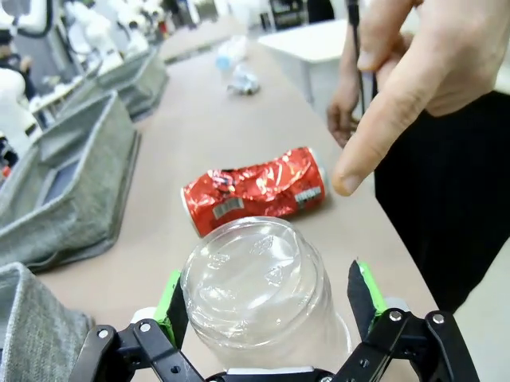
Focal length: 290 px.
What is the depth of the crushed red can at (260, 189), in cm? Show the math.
True size: about 12.4 cm
Endpoints: (185, 208), (326, 173)
Size in pixels = sqrt((326 - 185)^2 + (208 - 173)^2) = 145 px
Distance from the camera = focal length * true size / size in pixels = 290 * 12.4 / 145 = 24.8 cm
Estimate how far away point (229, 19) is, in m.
2.100
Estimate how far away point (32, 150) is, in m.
0.435
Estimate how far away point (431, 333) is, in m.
0.077
